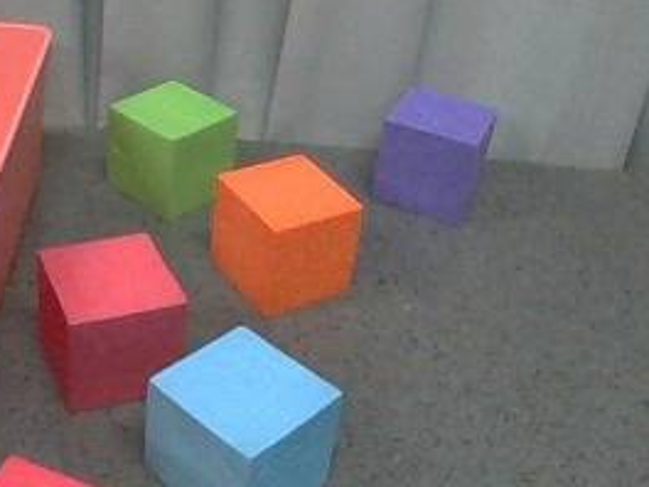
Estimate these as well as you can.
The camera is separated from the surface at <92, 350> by 45.5 cm.
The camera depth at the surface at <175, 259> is 59.6 cm.
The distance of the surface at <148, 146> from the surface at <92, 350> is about 19.2 cm.
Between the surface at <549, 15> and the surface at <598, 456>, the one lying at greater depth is the surface at <549, 15>.
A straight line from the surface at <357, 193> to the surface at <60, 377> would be 27.8 cm long.
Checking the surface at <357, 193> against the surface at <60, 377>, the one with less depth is the surface at <60, 377>.
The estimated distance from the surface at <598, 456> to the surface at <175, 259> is 25.7 cm.
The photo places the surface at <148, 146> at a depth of 61.0 cm.
